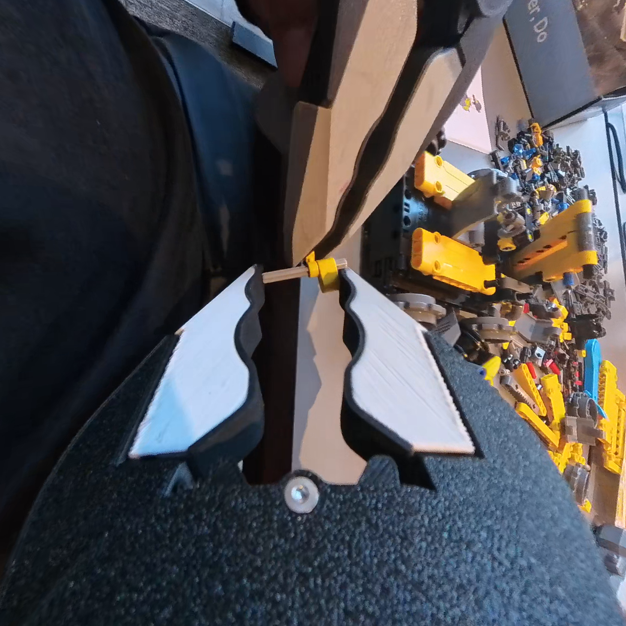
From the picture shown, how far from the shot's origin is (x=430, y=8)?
0.107 m

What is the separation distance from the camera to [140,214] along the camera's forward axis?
98 mm

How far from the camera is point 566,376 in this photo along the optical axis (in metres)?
0.327

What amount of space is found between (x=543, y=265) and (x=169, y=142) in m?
0.240

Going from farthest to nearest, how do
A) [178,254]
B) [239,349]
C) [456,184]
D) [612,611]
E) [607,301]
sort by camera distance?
1. [607,301]
2. [456,184]
3. [178,254]
4. [239,349]
5. [612,611]

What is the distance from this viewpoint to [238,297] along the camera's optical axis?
10.9 centimetres

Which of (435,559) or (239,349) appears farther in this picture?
(239,349)

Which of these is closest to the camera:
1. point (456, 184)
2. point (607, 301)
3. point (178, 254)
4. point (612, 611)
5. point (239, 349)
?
point (612, 611)

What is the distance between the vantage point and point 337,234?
13.3 cm

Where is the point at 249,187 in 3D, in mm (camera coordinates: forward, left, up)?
(210, 47, 90)

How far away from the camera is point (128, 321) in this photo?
94 mm

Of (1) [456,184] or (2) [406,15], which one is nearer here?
(2) [406,15]

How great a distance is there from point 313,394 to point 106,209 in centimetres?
12.4

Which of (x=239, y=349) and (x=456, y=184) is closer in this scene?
(x=239, y=349)

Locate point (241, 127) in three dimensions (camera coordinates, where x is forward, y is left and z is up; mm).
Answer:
(244, 62, 156)

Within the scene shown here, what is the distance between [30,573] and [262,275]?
0.104m

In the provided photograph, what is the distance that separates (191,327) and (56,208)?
4.5 cm

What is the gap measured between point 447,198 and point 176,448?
0.611 feet

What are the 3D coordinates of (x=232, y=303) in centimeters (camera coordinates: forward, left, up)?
(10.7, 3.0, 0.4)

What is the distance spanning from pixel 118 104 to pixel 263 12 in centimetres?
9.2

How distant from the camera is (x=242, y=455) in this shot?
74mm

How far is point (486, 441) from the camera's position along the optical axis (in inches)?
2.63

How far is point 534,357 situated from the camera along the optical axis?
29.0cm
